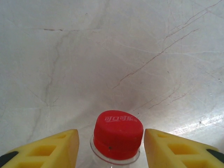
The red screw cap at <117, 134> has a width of thirty-two millimetres.
